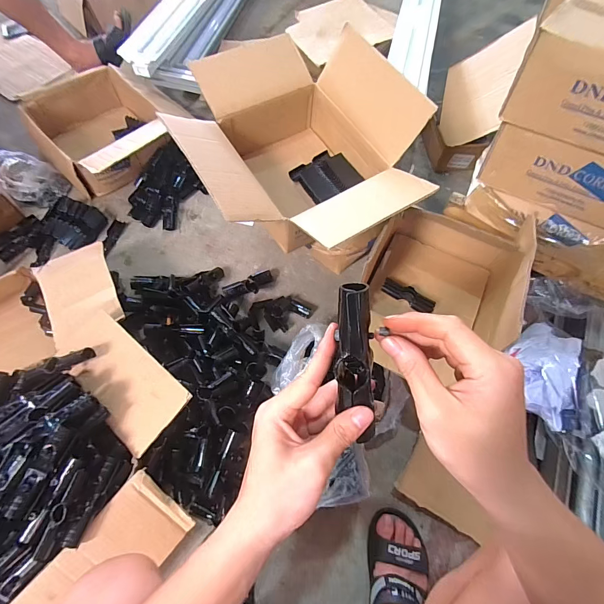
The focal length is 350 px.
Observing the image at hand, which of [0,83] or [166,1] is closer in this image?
[166,1]

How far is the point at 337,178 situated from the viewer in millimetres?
863

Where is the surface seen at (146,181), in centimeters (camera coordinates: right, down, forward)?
(-45.2, -35.1, 101.1)

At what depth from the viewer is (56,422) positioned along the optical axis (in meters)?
0.546

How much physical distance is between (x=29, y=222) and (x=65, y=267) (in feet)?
1.259

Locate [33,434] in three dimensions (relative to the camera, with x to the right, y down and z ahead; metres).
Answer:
(-0.412, 0.204, 0.534)

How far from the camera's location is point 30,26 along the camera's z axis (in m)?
1.011

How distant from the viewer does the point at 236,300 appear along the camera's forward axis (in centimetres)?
87.6

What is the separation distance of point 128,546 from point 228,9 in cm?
174.9

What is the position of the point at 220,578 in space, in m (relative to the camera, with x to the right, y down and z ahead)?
(-0.056, 0.190, 0.238)

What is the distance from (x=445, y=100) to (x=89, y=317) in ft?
3.809

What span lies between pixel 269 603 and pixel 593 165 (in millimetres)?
937

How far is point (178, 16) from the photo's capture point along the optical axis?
1.097 m

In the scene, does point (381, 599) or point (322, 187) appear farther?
point (322, 187)

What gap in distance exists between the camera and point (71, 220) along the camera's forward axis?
3.151ft

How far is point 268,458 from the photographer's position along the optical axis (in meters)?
0.260

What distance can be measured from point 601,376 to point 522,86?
56.9cm

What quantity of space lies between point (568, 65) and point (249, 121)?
23.69 inches

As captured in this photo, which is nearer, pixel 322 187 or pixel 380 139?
pixel 380 139

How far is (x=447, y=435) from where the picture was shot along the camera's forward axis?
23.5 centimetres

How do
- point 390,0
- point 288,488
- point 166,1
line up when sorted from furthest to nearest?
point 390,0 > point 166,1 > point 288,488

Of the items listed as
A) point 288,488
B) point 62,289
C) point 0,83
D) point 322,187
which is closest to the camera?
point 288,488

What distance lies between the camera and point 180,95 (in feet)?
4.052
